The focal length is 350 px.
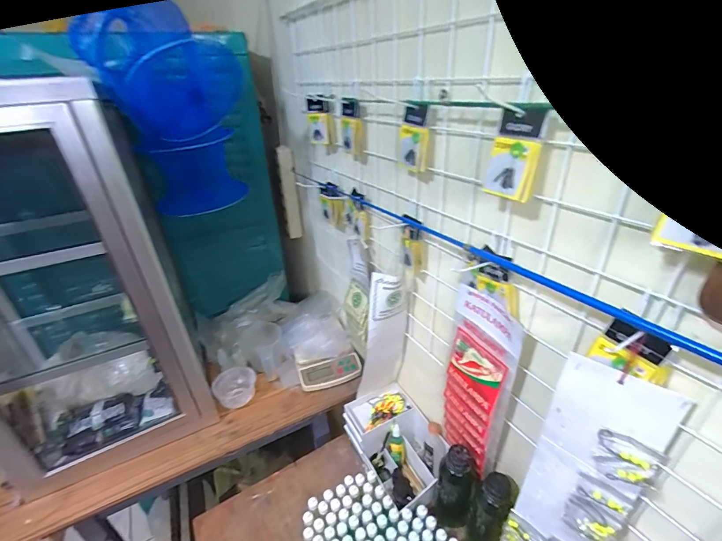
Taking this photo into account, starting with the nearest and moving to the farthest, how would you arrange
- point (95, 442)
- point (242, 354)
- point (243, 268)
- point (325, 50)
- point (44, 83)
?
point (44, 83) → point (325, 50) → point (95, 442) → point (242, 354) → point (243, 268)

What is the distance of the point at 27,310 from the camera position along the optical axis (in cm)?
87.0

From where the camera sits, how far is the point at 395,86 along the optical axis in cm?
51.2

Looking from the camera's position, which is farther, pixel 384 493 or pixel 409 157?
pixel 384 493

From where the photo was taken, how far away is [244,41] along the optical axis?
736mm

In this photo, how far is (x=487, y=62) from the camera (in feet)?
1.270

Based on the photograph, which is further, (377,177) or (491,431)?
(377,177)

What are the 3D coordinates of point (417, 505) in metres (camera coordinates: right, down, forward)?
(0.107, 0.447, 0.659)

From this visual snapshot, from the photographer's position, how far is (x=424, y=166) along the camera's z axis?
19.86 inches

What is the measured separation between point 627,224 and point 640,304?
0.260 feet

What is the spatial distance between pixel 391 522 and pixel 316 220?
693 mm

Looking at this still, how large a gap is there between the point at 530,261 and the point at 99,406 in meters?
0.853

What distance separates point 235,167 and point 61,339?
0.574m

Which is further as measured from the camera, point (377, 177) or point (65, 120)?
point (377, 177)

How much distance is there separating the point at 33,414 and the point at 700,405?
1.024 metres

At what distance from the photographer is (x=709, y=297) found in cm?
27.0

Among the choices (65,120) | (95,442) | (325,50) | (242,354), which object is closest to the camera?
(65,120)

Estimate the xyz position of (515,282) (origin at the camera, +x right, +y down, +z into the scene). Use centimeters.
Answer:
(19.6, 1.5, 43.7)

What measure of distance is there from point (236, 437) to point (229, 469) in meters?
0.507

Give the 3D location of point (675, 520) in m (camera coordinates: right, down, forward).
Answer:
(0.329, 0.261, 0.362)

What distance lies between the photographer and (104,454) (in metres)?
0.716

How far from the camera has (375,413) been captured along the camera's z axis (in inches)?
31.14

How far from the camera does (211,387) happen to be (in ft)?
2.657
